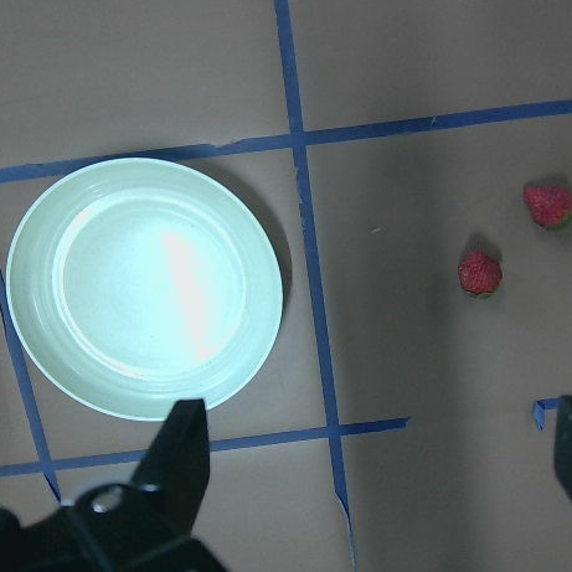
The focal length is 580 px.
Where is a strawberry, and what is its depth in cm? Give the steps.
Pixel: (554, 206)
Edges: (550, 186), (550, 230)
Size in pixels = 230 − 186 = 44 px
Real size ≈ 3.1 cm
Distance = focal length × real size ÷ size in pixels = 580 × 3.1 ÷ 44 = 40.9 cm
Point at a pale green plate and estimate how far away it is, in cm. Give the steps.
Pixel: (145, 279)
Edges: (14, 320), (273, 255)
Size in pixels = √((273 − 14)² + (320 − 255)²) = 267 px
Real size ≈ 19.6 cm
Distance = focal length × real size ÷ size in pixels = 580 × 19.6 ÷ 267 = 42.6 cm
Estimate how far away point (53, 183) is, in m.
0.423
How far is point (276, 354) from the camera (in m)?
0.462
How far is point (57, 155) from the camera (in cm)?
41.8
